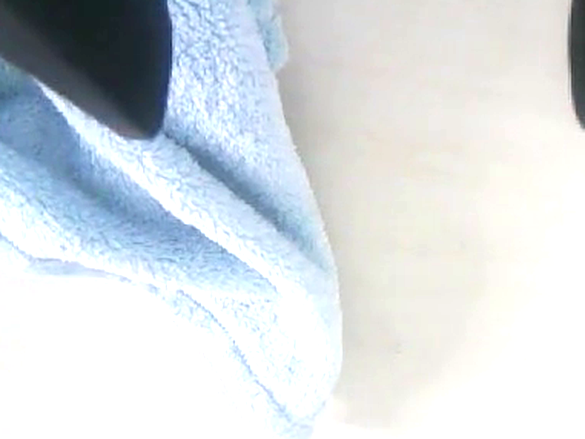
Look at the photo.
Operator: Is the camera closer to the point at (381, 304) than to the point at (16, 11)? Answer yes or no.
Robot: no
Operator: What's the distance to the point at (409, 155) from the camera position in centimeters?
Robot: roughly 30.7 centimeters
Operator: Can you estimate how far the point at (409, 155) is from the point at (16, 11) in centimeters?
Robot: roughly 23.7 centimeters
